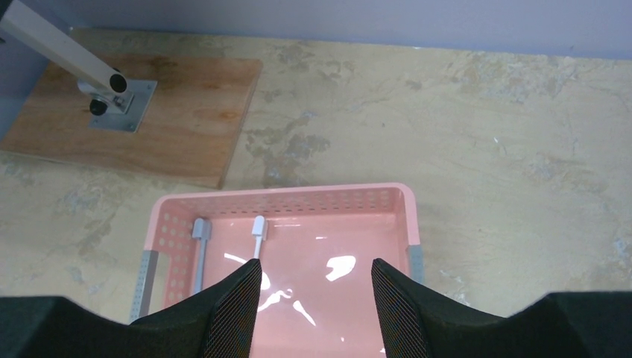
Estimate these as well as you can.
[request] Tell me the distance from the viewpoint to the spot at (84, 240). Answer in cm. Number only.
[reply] 48
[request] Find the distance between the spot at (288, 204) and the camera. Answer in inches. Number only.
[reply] 15
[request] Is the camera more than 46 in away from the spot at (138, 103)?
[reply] No.
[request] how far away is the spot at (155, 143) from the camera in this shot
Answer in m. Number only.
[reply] 0.50
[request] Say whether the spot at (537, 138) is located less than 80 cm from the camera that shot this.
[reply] Yes.
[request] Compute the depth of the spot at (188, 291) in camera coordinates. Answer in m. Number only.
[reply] 0.41
